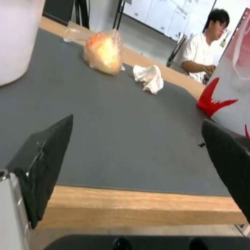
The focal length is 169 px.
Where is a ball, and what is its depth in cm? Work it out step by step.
Location: (103, 52)
Endpoints: (83, 53), (121, 52)
Size in the image = √((121 - 83)² + (53 - 52)²) = 38 px
Real size ≈ 8.8 cm
Distance from the camera = focal length × real size / size in the image = 169 × 8.8 / 38 = 39.1 cm
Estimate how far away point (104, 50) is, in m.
0.370
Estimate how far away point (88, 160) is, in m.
0.182
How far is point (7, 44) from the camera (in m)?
0.176
